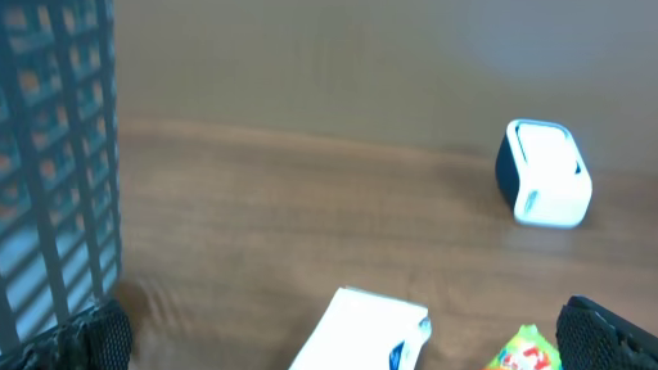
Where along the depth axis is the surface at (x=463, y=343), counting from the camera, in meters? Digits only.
0.344

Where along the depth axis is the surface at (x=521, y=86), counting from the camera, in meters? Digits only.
0.582

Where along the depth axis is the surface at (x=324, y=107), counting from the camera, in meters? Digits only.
0.628

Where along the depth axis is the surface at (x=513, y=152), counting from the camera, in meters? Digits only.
0.507

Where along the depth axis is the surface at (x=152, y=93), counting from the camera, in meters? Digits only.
0.645

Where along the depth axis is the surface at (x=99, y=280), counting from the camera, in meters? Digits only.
0.291

